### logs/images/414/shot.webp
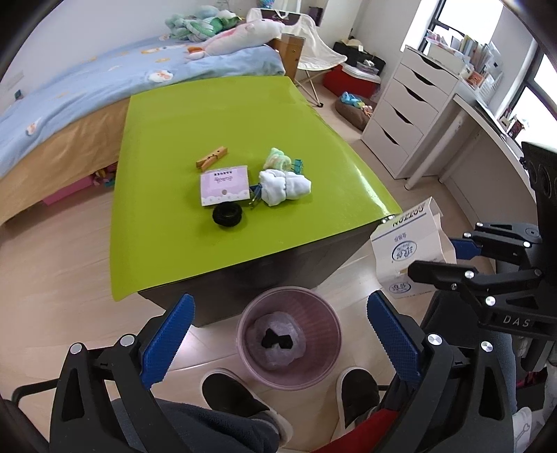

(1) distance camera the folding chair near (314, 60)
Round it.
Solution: Around 106 centimetres.
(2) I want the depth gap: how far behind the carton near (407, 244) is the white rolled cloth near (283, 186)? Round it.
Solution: 12 centimetres more distance.
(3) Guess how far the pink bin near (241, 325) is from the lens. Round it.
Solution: It's roughly 36 centimetres from the lens.
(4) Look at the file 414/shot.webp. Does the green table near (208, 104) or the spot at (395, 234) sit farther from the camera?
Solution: The green table near (208, 104) is further away.
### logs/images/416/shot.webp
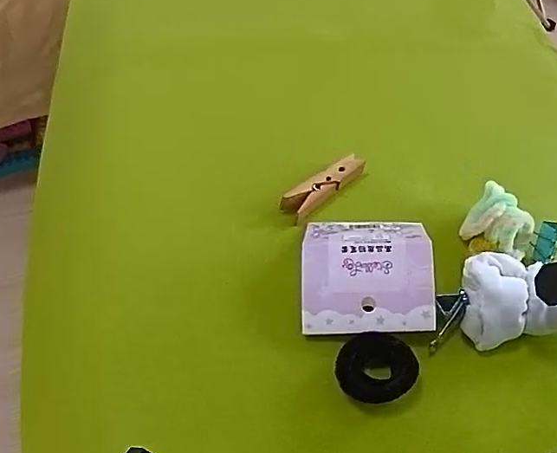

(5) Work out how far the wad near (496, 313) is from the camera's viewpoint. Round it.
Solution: Around 23 centimetres.
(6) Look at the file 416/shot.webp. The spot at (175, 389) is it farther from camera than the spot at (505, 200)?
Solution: no
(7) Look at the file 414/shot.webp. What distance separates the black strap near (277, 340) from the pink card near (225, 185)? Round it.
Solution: Best guess: 43 centimetres.
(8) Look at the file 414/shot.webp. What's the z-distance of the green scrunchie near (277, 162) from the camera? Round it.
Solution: About 30 centimetres.
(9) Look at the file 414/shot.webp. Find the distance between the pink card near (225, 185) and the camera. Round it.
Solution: Close to 26 centimetres.
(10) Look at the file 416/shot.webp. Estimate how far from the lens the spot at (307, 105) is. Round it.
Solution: 37 centimetres.
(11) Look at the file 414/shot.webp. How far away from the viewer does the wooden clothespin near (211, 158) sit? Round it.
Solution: Approximately 30 centimetres.
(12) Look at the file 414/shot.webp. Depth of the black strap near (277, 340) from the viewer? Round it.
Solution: It's 52 centimetres away.
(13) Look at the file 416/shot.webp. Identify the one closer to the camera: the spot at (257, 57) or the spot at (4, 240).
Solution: Closer: the spot at (257, 57)
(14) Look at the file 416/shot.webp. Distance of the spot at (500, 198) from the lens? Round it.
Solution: Its depth is about 28 centimetres.
